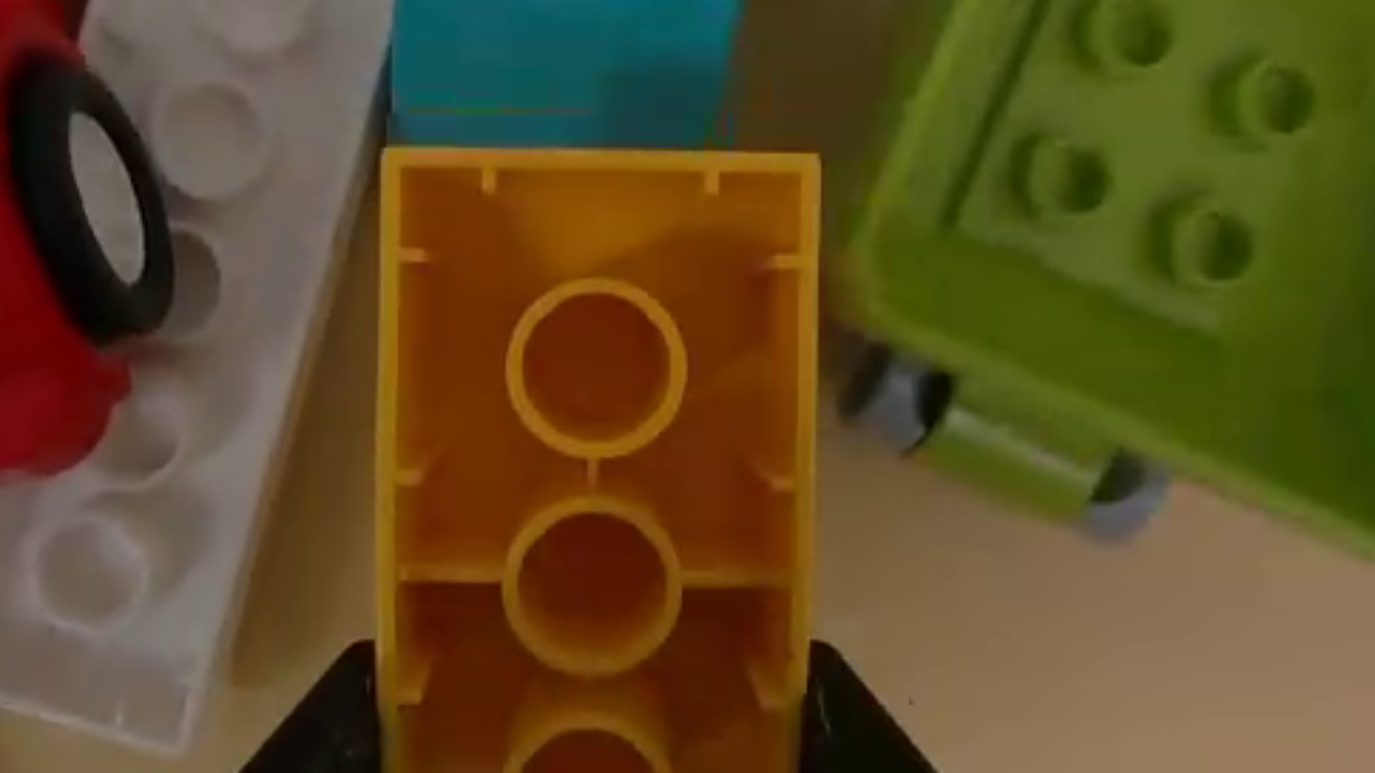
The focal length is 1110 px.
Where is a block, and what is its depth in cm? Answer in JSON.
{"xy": [592, 430], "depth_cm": 8.4}
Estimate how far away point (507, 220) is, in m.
0.09
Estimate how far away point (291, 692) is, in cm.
13.3
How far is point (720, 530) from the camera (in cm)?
8.8
